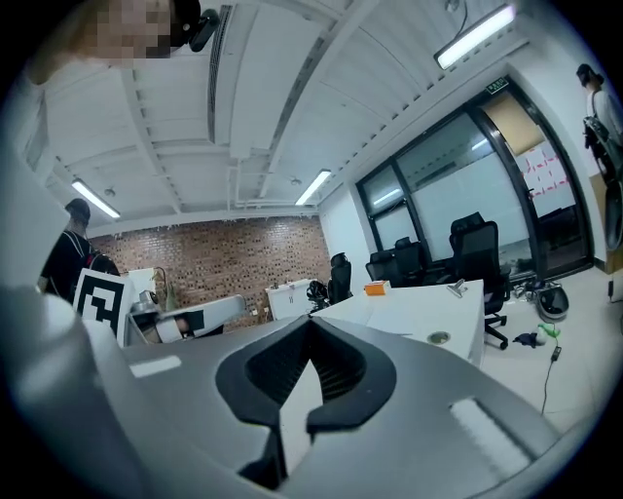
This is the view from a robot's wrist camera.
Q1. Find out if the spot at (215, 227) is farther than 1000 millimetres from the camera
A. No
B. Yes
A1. B

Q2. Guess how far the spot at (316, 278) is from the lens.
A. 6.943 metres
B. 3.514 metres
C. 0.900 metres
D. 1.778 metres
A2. B

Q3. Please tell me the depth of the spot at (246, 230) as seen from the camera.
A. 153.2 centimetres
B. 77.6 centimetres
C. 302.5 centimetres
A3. C

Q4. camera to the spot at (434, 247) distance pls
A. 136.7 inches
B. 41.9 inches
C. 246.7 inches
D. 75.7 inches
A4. D

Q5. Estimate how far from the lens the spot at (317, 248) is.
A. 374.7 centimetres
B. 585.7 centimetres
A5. A

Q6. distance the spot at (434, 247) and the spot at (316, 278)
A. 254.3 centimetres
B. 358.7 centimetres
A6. A

